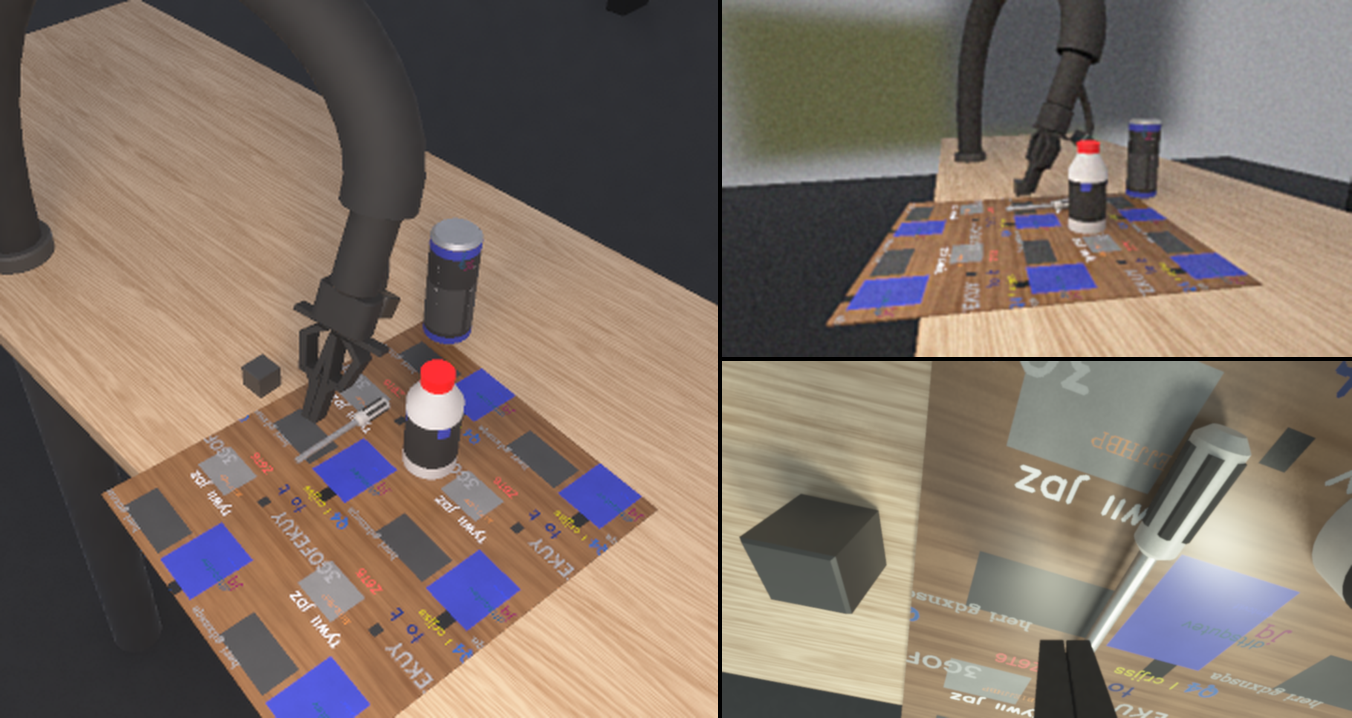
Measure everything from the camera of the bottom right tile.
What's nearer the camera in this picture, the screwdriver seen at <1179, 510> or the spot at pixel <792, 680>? The screwdriver seen at <1179, 510> is in front.
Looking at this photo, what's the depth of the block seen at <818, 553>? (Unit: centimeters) It's 9.0 cm away.
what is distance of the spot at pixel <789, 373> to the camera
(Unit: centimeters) Its depth is about 8.6 cm.
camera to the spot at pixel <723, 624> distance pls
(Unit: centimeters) Depth: 17.1 cm.
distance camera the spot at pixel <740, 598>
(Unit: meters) Looks like 0.154 m.
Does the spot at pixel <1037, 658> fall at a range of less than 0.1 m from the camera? No
